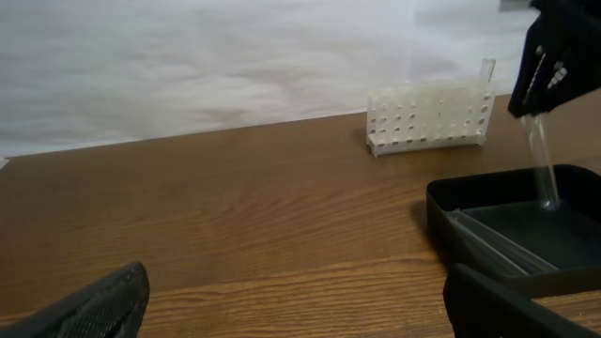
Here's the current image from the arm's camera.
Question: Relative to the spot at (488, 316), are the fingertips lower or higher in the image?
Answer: The fingertips are higher in the image.

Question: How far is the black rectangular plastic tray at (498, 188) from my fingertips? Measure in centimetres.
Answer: Approximately 34 cm.

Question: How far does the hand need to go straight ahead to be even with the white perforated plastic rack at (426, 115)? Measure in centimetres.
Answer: 37 cm.

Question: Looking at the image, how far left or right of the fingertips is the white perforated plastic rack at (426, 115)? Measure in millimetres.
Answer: 186 mm to the right, more or less.

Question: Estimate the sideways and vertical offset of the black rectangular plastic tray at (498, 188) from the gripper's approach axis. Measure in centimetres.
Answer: Move 23 cm to the right and 10 cm down.

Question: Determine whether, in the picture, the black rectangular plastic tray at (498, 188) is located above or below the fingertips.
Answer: The black rectangular plastic tray at (498, 188) appears above the fingertips in the picture.

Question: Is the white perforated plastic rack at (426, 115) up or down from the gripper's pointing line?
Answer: For pointing at the white perforated plastic rack at (426, 115), the required vertical shift in the end effector's frame is down.

